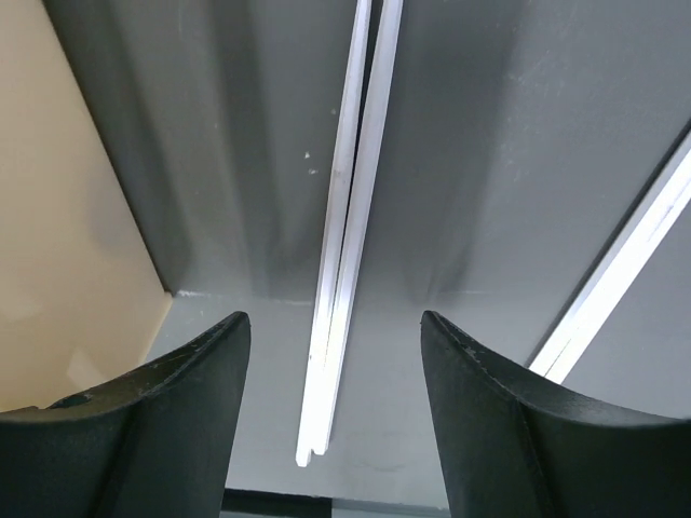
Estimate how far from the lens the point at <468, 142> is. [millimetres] 116 millimetres
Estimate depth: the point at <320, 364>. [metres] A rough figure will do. 0.18 metres
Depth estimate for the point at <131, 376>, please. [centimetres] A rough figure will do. 9 centimetres
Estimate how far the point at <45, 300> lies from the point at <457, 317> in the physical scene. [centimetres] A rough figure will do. 13 centimetres
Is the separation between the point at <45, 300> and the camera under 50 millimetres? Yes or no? no
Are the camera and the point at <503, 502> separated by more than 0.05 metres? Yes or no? yes
